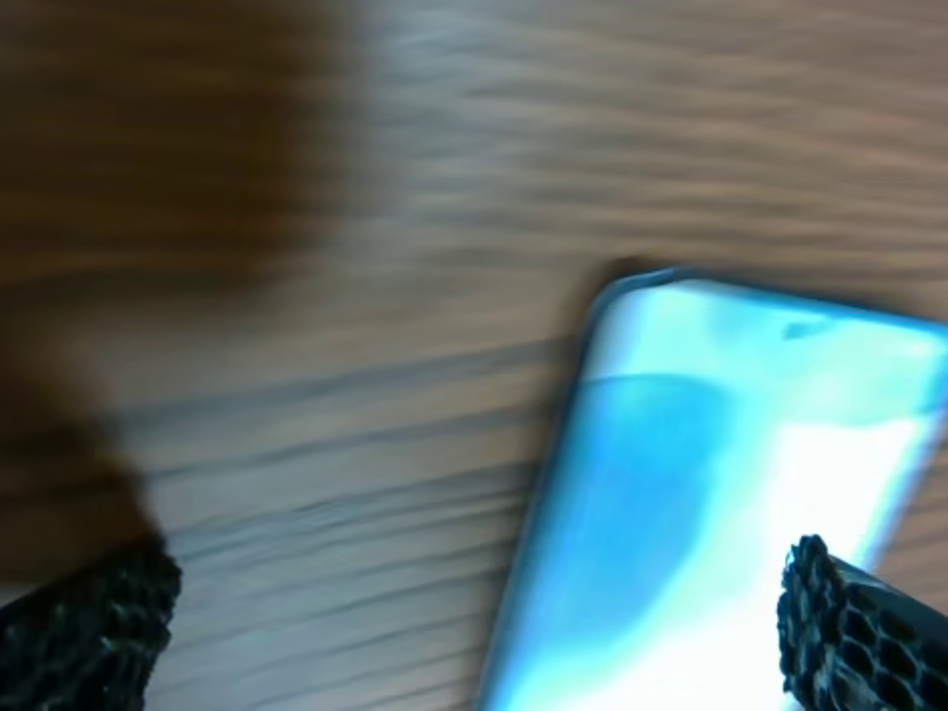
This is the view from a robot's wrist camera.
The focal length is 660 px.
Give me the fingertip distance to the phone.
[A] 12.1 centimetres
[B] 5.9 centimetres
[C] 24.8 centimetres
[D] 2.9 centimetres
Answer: B
